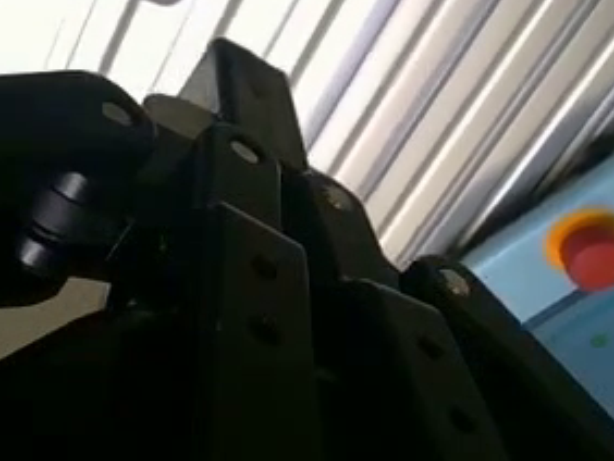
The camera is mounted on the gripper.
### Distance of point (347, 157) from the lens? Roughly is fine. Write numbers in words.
forty-one centimetres

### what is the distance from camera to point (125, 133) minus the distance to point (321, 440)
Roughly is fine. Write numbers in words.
three centimetres

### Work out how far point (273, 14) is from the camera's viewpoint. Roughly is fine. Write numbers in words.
thirty-six centimetres

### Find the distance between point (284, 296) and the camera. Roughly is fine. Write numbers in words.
nine centimetres

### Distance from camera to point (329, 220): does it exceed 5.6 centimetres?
yes

